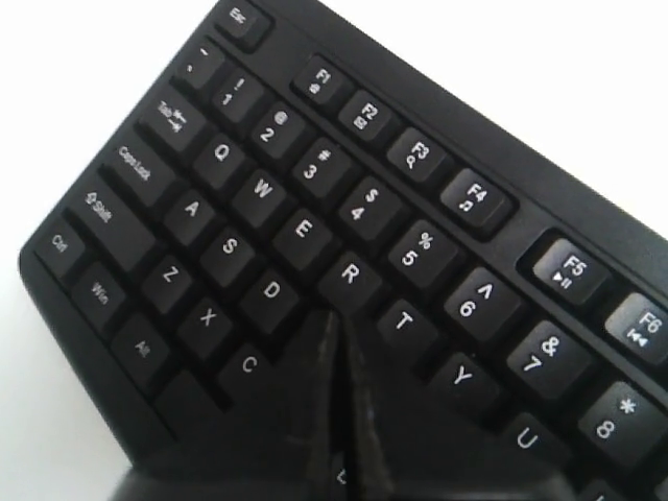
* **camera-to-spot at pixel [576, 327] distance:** 12cm.
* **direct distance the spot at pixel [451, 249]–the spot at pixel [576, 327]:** 3cm.
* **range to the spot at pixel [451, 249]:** 13cm.
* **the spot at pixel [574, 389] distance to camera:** 12cm.
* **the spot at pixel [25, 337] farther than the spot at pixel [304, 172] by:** 4cm.
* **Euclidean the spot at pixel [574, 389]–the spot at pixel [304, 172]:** 9cm.
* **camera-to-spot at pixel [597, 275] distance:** 12cm.
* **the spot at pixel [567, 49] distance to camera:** 15cm.
